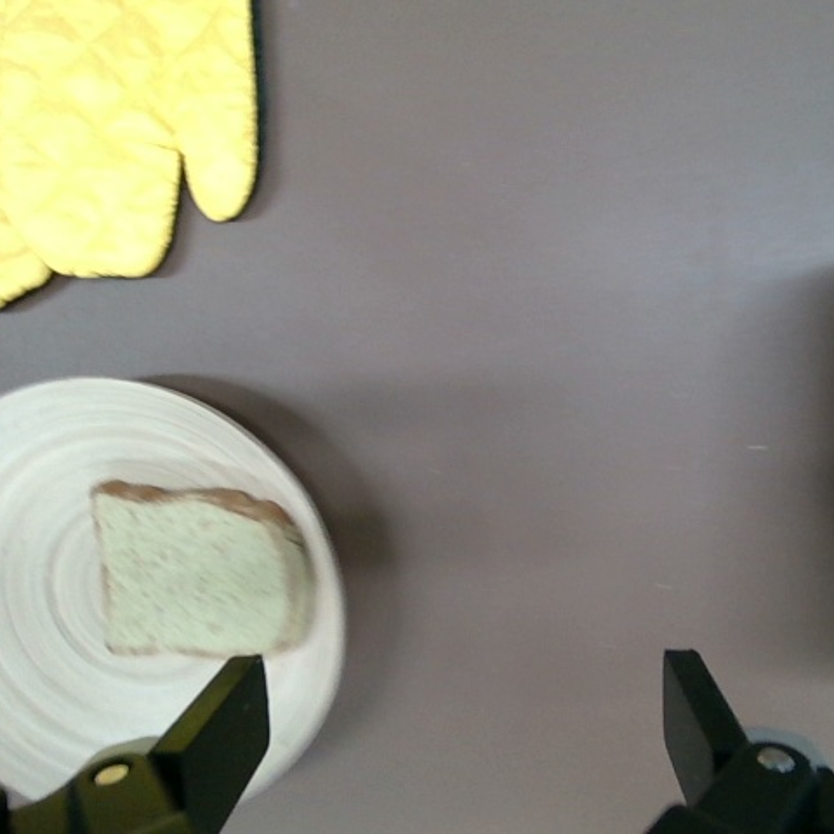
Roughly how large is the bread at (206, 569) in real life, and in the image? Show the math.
Real size ~ 13.9 cm
Opposite edges: (103, 567), (311, 572)
Size in the image = sqrt((311 - 103)**2 + (572 - 567)**2) = 208 px
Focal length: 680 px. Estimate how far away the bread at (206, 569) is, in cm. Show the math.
Depth = focal length * real size / size in the image = 680 * 13.9 / 208 = 45.4 cm
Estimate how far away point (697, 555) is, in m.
0.437
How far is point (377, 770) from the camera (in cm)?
47.3
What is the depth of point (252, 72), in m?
0.397
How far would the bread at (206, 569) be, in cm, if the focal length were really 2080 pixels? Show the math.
Depth = focal length * real size / size in the image = 2080 * 13.9 / 208 = 139.0 cm
